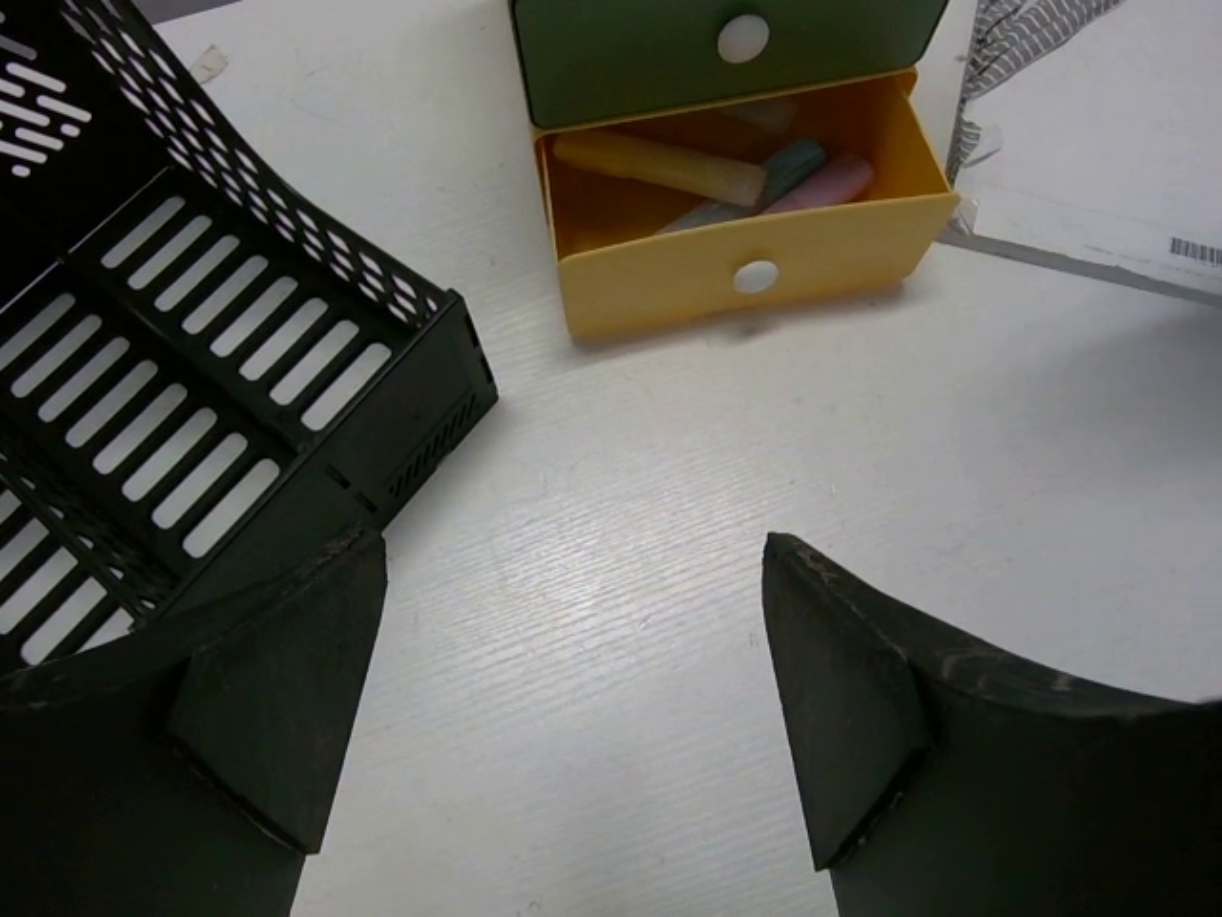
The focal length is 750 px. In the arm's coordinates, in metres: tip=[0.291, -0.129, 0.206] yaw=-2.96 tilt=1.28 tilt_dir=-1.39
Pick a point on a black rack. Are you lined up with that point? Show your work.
Black rack: at (235, 386)
Spot straight below the gripper: (593, 674)
Offset right in the picture ≈ -0.188 m
Offset up in the picture ≈ 0.145 m
Picture right, in the arm's axes = (cos(yaw), sin(yaw)) = (cos(-2.96), sin(-2.96)) = (-0.984, -0.181)
Picture up, in the arm's axes = (-sin(yaw), cos(yaw)) = (0.181, -0.984)
Move = offset right · picture right + offset up · picture up = -0.188 · (-0.984, -0.181) + 0.145 · (0.181, -0.984) = (0.211, -0.109) m
Target = tip + move = (0.291, -0.129) + (0.211, -0.109) = (0.502, -0.238) m
Distance to move = √(0.211² + (-0.109)²) = 0.237 m
Lined up (within 0.02 m)? 0.237 ≥ 0.02, so no
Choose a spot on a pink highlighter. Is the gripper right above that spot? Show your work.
Pink highlighter: at (846, 176)
Spot straight below the gripper: (593, 674)
Offset right in the picture ≈ 0.135 m
Offset up in the picture ≈ 0.251 m
Picture right, in the arm's axes = (cos(yaw), sin(yaw)) = (cos(-2.96), sin(-2.96)) = (-0.984, -0.181)
Picture up, in the arm's axes = (-sin(yaw), cos(yaw)) = (0.181, -0.984)
Move = offset right · picture right + offset up · picture up = 0.135 · (-0.984, -0.181) + 0.251 · (0.181, -0.984) = (-0.087, -0.271) m
Target = tip + move = (0.291, -0.129) + (-0.087, -0.271) = (0.204, -0.400) m
Distance to move = √((-0.087)² + (-0.271)²) = 0.285 m
Lined up (within 0.02 m)? 0.285 ≥ 0.02, so no
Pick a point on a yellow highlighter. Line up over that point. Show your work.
Yellow highlighter: at (613, 153)
Spot straight below the gripper: (593, 674)
Offset right in the picture ≈ 0.010 m
Offset up in the picture ≈ 0.268 m
Picture right, in the arm's axes = (cos(yaw), sin(yaw)) = (cos(-2.96), sin(-2.96)) = (-0.984, -0.181)
Picture up, in the arm's axes = (-sin(yaw), cos(yaw)) = (0.181, -0.984)
Move = offset right · picture right + offset up · picture up = 0.010 · (-0.984, -0.181) + 0.268 · (0.181, -0.984) = (0.039, -0.266) m
Target = tip + move = (0.291, -0.129) + (0.039, -0.266) = (0.330, -0.395) m
Distance to move = √(0.039² + (-0.266)²) = 0.269 m
Lined up to begin with (within 0.02 m)? 0.269 ≥ 0.02, so no
